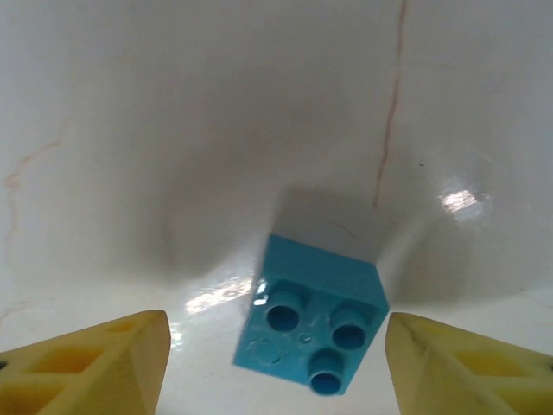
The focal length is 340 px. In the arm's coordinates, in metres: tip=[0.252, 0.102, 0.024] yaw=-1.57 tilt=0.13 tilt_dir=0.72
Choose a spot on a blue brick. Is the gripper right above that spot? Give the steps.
Blue brick: at (314, 294)
Spot straight below the gripper: (279, 329)
Offset right in the image ≈ 0.009 m
Offset up in the image ≈ 0.017 m
Image right, in the arm's axes = (cos(yaw), sin(yaw)) = (cos(-1.57), sin(-1.57)) = (0.001, -1.000)
Image up, in the arm's axes = (-sin(yaw), cos(yaw)) = (1.000, 0.001)
Move = offset right × image right + offset up × image up = 0.009 × (0.001, -1.000) + 0.017 × (1.000, 0.001) = (0.017, -0.009) m
Target = tip + move = (0.252, 0.102) + (0.017, -0.009) = (0.269, 0.093) m
Distance to move = √(0.017² + (-0.009)²) = 0.019 m
Lined up (within 0.02 m)? 0.019 < 0.02, so yes
